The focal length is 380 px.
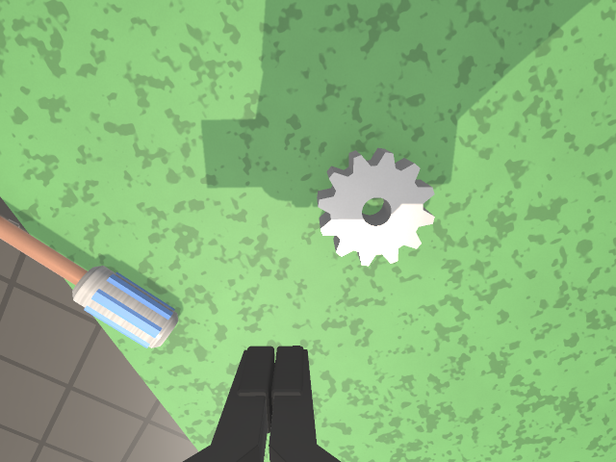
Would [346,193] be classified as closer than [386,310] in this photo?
Yes

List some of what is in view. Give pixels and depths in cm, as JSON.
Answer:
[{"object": "gear", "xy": [385, 221], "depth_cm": 17.8}, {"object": "screwdriver", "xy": [102, 292], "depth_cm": 18.6}]

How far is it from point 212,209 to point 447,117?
12.4 cm

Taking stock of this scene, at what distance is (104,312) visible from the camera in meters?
0.188

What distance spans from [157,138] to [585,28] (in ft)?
0.666

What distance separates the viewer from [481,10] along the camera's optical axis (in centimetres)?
16.7

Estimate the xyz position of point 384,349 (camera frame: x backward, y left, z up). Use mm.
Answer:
(-222, -45, -70)

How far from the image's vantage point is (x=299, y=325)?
21.6 cm

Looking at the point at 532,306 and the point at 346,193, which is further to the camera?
the point at 532,306

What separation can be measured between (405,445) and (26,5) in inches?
12.27

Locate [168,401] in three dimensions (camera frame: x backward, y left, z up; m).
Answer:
(-0.233, 0.086, -0.105)

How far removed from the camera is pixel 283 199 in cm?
19.3

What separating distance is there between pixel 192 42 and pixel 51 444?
0.259 m

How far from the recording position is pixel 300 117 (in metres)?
0.181

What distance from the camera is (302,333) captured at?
21.8 cm

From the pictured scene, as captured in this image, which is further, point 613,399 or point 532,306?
point 613,399

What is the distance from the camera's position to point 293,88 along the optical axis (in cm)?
17.7

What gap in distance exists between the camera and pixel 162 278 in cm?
20.7
